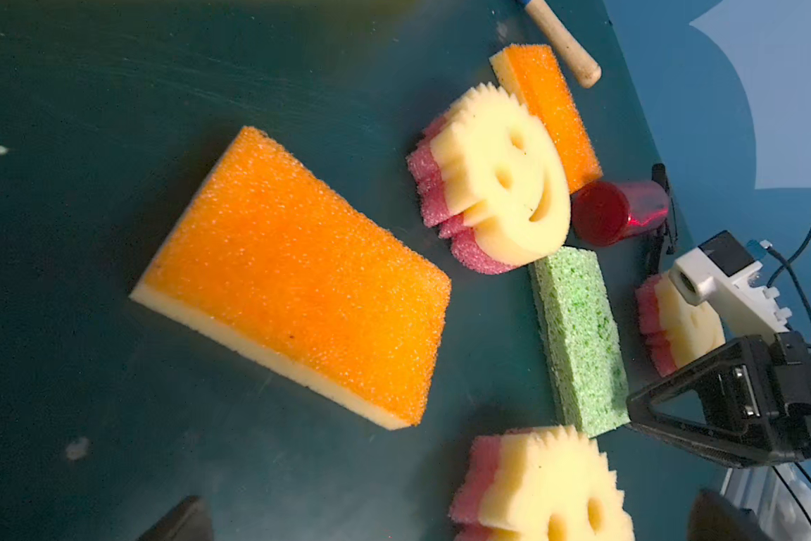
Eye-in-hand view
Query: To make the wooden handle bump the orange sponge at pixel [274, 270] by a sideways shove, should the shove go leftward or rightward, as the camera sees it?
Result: leftward
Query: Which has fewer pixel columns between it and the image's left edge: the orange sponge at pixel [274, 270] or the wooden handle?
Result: the orange sponge
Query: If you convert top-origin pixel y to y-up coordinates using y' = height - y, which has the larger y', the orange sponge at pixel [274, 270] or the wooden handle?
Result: the wooden handle
